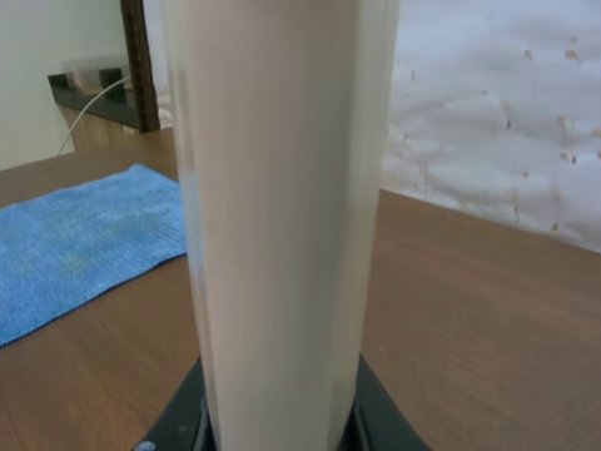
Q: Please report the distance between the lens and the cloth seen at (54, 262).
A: The camera is 43.1 centimeters from the cloth seen at (54, 262).
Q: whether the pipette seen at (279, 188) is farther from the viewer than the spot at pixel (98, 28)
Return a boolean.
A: false
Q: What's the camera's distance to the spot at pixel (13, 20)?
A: The spot at pixel (13, 20) sits about 141.5 centimeters away.
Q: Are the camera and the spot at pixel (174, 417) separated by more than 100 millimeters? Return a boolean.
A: false
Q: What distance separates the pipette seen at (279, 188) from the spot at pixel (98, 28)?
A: They're about 194.9 centimeters apart.
